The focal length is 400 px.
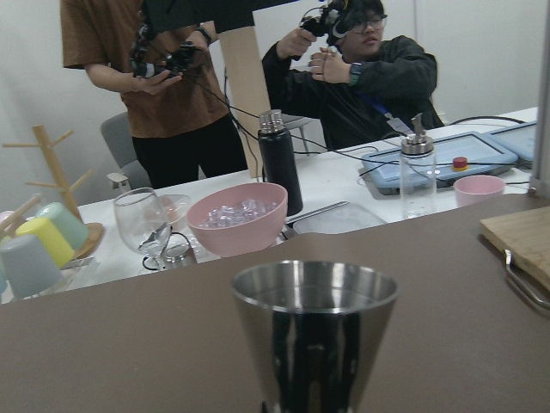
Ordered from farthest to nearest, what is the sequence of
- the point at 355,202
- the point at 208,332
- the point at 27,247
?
the point at 355,202 > the point at 27,247 > the point at 208,332

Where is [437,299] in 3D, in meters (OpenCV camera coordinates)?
(0.164, 0.092, 0.403)

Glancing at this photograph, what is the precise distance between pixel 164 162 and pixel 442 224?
1.22 metres

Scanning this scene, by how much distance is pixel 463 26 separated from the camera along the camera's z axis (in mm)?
2359

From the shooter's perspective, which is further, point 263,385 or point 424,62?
point 424,62

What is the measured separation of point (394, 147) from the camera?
1.15 m

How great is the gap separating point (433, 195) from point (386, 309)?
0.61m

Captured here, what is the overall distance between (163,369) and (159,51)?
1232 millimetres

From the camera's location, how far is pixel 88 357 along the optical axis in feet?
1.42

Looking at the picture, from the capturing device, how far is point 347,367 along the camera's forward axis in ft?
0.44

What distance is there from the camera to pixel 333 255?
0.52m

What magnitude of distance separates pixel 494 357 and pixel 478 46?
8.466 ft

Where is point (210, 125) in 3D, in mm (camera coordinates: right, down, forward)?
(-247, -316, 1511)

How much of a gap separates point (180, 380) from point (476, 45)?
2.67 meters

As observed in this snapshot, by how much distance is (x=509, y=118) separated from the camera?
114.4 cm

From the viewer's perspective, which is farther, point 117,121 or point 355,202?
point 117,121

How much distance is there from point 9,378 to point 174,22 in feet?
2.81

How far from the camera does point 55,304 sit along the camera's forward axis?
0.55m

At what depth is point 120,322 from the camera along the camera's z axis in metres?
0.48

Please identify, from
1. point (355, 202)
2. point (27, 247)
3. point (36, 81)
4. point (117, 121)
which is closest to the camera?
point (27, 247)

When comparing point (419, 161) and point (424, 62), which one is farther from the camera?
point (424, 62)

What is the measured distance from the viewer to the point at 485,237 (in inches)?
18.70

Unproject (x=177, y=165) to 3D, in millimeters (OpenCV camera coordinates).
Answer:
(-380, -167, 1551)
